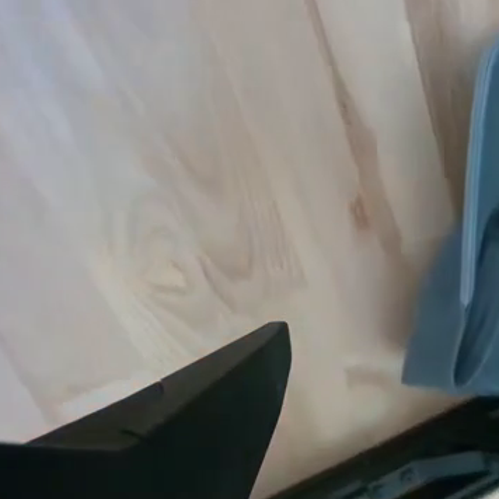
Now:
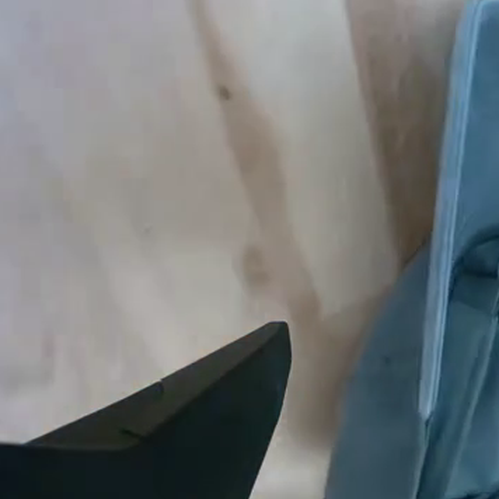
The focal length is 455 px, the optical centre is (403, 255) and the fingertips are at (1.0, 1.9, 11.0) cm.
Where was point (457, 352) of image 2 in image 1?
[492, 275]
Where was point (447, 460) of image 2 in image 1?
[484, 344]
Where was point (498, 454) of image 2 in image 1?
out of view
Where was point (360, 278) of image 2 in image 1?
[428, 225]
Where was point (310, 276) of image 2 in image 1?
[395, 221]
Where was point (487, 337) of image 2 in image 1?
out of view
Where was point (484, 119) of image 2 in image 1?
out of view
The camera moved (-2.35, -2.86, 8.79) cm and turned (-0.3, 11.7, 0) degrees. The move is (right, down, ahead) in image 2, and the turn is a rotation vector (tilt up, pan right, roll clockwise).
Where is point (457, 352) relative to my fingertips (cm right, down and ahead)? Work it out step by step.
Match in image 1: (492, 275)
Lens distortion: small
With the camera's turn undone = (492, 275) rotated by (0.3, -11.7, 0) degrees = (398, 272)
Shift in y = 272 - 352 = -80 px
Pixels from centre = 272 - 255 = 17 px
Depth = (focal length * move down - pixels from centre * move ahead) / shift = (455 * (-2.86) - 17 * 8.79) / (-80) = (-1301.3 - 149.43) / (-80) = -1450.73 / (-80) = 18.1 cm
Right of the camera = (x - centre x) * depth / focal length = (457 - 403) * 18.1 / 455 = 2.1 cm
Down from the camera = (y - centre y) * depth / focal length = (352 - 255) * 18.1 / 455 = 3.9 cm
From the fingertips = (right, down, depth) - fingertips = (2.1, 3.9, 18.1) - (1.0, 1.9, 11.0) = (1.1, 2.0, 7.1) cm
Between the fingers? no
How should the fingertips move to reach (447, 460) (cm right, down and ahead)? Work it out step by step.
Match in image 1: (484, 344)
Lens distortion: small
With the camera's turn undone = (484, 344) rotated by (0.3, -11.7, 0) degrees = (390, 340)
Shift in y = 340 - 460 = -120 px
Pixels from centre = 340 - 255 = 85 px
Depth = (focal length * move down - pixels from centre * move ahead) / shift = (455 * (-2.86) - 85 * 8.79) / (-120) = (-1301.3 - 747.15) / (-120) = -2048.45 / (-120) = 17.1 cm
Right of the camera = (x - centre x) * depth / focal length = (447 - 403) * 17.1 / 455 = 1.7 cm
Down from the camera = (y - centre y) * depth / focal length = (460 - 255) * 17.1 / 455 = 7.7 cm
From the fingertips = (right, down, depth) - fingertips = (1.7, 7.7, 17.1) - (1.0, 1.9, 11.0) = (0.7, 5.8, 6.1) cm
Between the fingers? no
